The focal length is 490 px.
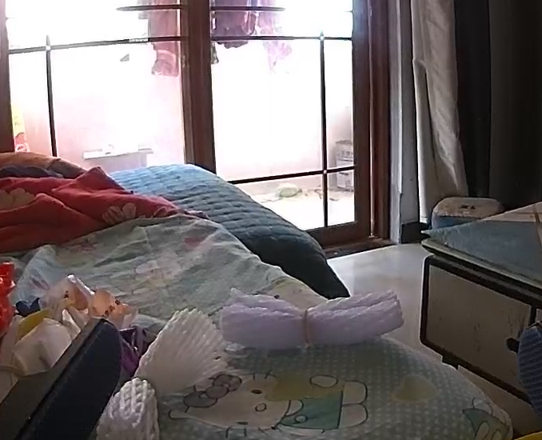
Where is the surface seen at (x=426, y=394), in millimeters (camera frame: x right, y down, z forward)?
(110, 129, 329)

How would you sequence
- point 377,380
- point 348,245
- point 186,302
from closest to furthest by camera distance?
point 377,380 → point 186,302 → point 348,245

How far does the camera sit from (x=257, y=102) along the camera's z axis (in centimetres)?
206.4

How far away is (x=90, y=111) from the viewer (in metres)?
1.784

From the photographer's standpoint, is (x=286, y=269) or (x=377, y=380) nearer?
(x=377, y=380)

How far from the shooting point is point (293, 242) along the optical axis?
1020 millimetres

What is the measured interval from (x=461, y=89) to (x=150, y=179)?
1.352 m

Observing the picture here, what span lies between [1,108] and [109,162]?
0.491m

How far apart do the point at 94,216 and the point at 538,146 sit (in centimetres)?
214.4

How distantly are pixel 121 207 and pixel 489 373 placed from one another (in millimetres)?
810

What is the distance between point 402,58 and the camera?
79.93 inches

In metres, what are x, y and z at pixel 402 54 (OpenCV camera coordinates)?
(0.575, -0.730, 2.026)

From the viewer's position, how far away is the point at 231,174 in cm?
209.6

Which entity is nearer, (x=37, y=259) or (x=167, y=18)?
(x=37, y=259)

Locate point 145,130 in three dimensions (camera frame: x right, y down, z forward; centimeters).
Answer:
(-50.9, -35.0, 190.0)

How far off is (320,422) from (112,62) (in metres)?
1.767

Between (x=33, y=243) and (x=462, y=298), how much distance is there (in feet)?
2.708

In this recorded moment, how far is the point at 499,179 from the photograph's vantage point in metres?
2.268

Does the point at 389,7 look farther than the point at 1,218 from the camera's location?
Yes

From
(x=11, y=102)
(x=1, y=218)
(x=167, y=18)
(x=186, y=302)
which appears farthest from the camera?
(x=167, y=18)

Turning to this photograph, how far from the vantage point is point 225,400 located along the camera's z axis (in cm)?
33.9

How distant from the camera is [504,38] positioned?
2.080 m

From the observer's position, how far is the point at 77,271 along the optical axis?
22.89 inches
